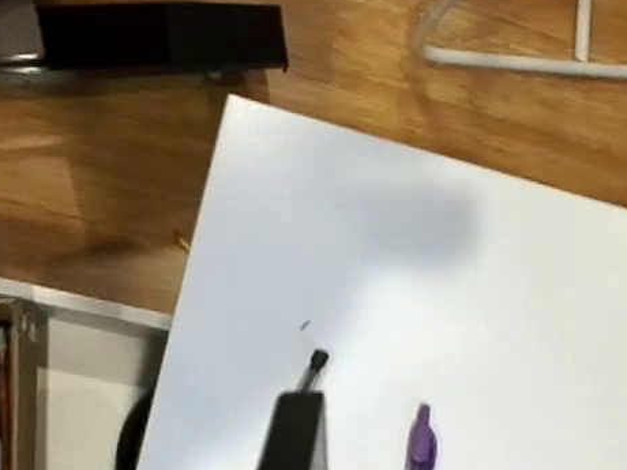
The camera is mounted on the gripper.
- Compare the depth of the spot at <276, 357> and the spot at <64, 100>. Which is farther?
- the spot at <64, 100>
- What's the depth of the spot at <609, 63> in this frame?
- 143.2 cm
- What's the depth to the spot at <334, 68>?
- 134.7 cm
